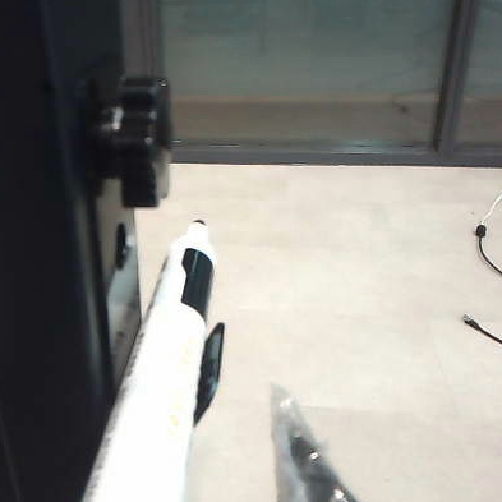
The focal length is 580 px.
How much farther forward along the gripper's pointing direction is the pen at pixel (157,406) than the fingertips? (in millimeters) 6mm
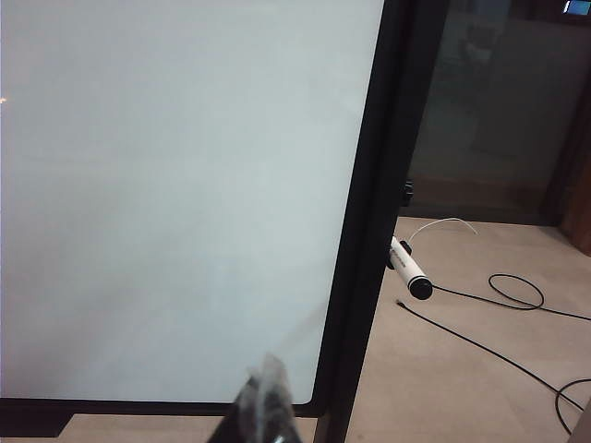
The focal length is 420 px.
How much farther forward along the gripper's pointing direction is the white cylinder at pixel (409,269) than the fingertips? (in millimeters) 171mm
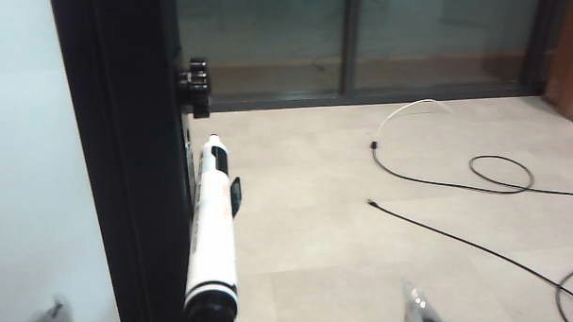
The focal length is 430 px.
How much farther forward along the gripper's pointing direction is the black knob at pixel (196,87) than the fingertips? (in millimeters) 77mm
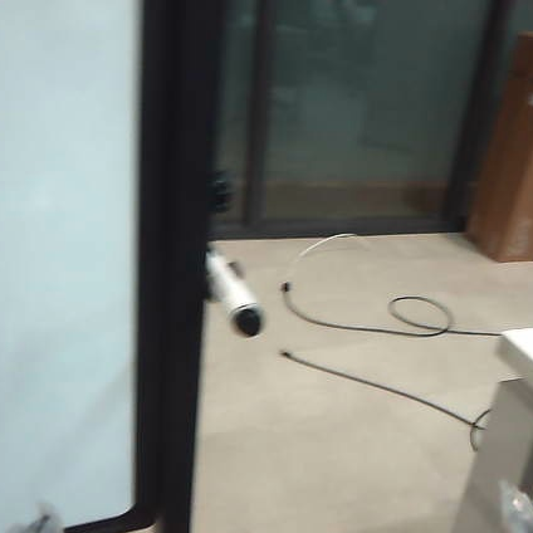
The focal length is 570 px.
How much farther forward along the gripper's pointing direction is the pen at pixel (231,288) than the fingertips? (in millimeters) 193mm
